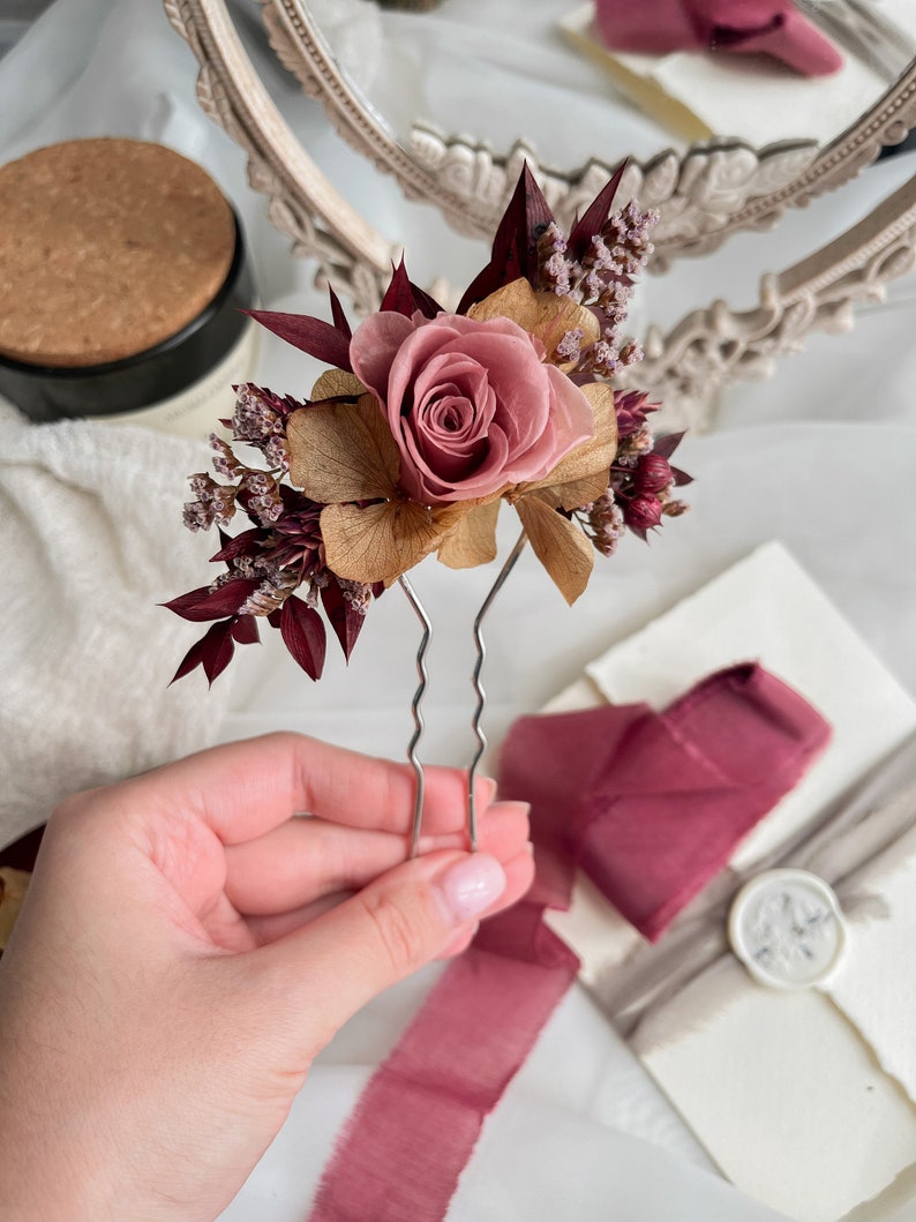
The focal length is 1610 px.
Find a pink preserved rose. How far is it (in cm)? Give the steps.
Pixel: (466, 402)
Opposite edges: (352, 344), (569, 451)
Size in the image = √((569 − 352)² + (451 − 344)²) = 242 px
Actual size ≈ 3.7 cm
Depth = focal length × actual size / size in the image = 1610 × 3.7 / 242 = 24.6 cm
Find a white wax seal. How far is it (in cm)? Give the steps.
Pixel: (787, 929)
Opposite edges: (758, 874), (816, 982)
Size in the image = √((816 − 758)² + (982 − 874)²) = 123 px
Actual size ≈ 2.8 cm
Depth = focal length × actual size / size in the image = 1610 × 2.8 / 123 = 36.7 cm
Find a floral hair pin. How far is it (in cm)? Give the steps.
Pixel: (440, 447)
Opposite edges: (175, 676), (654, 216)
Size in the image = √((654 − 175)² + (676 − 216)²) = 664 px
Actual size ≈ 10.7 cm
Depth = focal length × actual size / size in the image = 1610 × 10.7 / 664 = 25.9 cm
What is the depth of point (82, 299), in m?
0.367
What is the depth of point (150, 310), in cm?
36.7
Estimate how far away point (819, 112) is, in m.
0.334
